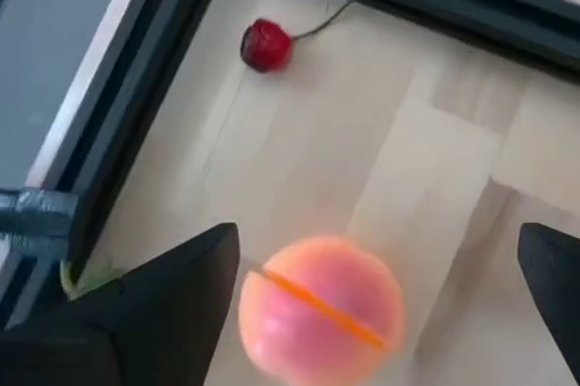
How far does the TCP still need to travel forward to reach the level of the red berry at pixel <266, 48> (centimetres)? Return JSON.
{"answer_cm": 7}
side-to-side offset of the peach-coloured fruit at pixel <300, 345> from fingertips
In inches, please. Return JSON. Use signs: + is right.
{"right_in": -1}
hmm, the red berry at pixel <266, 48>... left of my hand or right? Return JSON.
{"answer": "left"}
